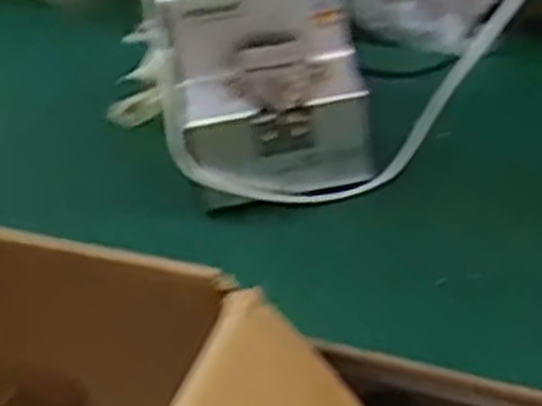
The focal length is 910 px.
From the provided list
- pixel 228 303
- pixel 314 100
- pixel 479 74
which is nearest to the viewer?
pixel 228 303

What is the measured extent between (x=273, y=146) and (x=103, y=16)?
17.60 inches

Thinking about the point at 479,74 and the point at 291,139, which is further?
the point at 479,74

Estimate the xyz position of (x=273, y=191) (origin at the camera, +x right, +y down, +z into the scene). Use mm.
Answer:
(2, -8, 625)

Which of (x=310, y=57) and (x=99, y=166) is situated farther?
(x=99, y=166)

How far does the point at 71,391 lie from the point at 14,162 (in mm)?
220

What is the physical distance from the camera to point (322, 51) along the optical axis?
631 mm

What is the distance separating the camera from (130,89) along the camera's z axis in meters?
0.77

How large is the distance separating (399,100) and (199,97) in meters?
0.18

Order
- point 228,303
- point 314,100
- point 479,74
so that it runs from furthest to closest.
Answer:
point 479,74 → point 314,100 → point 228,303

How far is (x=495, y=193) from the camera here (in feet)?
2.04

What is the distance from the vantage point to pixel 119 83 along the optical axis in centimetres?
77.1

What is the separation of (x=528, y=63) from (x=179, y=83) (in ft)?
1.00

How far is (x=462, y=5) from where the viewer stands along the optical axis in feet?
2.50

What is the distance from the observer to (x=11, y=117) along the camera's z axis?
2.484 ft

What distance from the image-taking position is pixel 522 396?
0.50 meters

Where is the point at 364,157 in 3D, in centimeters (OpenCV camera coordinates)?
(6.4, -3.1, 62.1)

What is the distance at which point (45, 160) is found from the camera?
2.468ft

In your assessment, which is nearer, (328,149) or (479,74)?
(328,149)

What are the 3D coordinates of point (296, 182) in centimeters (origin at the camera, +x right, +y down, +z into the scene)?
(1.8, -1.4, 62.6)

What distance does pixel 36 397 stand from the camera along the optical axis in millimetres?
645

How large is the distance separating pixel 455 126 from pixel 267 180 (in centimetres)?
16.4

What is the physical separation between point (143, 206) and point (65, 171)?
0.242 ft
